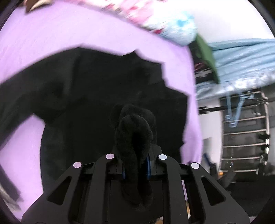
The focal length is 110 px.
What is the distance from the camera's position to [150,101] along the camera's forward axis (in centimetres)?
35.3

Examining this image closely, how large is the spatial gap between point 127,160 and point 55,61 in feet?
0.934

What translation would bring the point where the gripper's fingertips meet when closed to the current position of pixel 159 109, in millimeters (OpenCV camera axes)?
(86, -45, 242)

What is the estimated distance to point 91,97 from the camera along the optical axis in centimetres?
24.5

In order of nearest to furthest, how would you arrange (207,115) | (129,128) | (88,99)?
(129,128) → (88,99) → (207,115)

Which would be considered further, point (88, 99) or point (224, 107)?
point (224, 107)

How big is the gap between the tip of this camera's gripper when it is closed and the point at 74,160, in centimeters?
17.7

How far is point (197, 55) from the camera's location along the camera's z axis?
1.975 feet

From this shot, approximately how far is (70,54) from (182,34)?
627 mm

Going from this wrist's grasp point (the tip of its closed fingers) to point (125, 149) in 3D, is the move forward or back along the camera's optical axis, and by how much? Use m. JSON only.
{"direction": "back", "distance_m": 0.057}

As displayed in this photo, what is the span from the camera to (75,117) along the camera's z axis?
0.708 feet

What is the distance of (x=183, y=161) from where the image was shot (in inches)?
16.31

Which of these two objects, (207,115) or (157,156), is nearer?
(157,156)

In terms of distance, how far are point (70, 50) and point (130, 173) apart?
1.037 ft

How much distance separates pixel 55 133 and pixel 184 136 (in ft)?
1.526

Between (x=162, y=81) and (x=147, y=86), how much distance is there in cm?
7.8

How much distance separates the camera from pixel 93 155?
0.748 feet

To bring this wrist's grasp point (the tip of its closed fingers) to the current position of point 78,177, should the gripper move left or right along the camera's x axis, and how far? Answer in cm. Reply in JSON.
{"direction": "left", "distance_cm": 3.6}

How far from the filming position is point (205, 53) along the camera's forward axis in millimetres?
536

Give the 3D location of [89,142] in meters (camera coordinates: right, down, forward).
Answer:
(-0.112, 0.071, 0.229)

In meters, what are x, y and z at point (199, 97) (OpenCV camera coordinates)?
(0.604, -0.148, 0.869)

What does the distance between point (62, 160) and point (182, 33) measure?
2.640 feet

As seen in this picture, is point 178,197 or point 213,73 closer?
point 178,197

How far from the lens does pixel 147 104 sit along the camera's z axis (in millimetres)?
346

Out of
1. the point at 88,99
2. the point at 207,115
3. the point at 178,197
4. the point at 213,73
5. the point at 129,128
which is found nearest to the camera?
the point at 178,197

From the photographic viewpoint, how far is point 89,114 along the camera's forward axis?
0.779 ft

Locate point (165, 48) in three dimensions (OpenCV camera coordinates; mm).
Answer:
(158, -349, 485)
